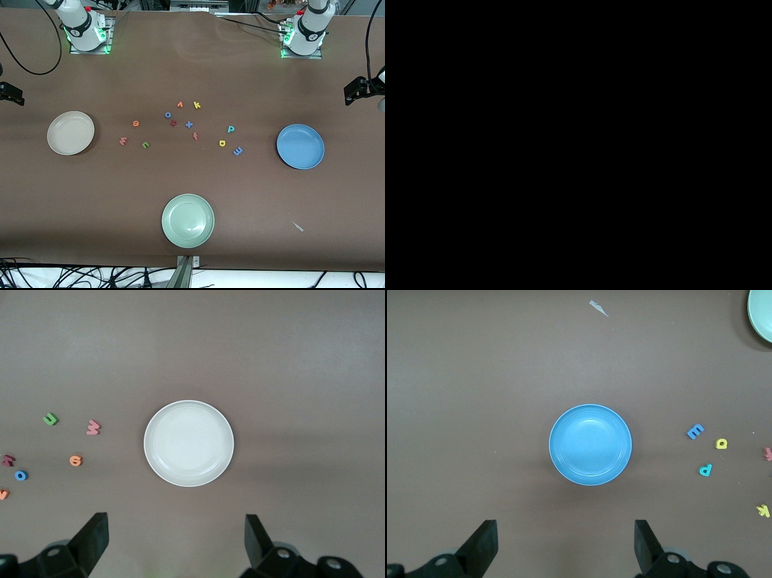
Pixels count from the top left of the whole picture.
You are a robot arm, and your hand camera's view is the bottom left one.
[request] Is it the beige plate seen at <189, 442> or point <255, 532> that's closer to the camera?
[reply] I'd say point <255, 532>.
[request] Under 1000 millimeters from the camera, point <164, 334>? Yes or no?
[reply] yes
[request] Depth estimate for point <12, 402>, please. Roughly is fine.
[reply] Around 519 millimeters.
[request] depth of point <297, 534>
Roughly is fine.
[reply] The camera is 587 millimeters from point <297, 534>.
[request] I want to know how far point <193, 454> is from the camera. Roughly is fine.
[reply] Roughly 538 millimeters from the viewpoint.
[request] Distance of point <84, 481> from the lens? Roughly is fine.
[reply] That's 562 millimeters.
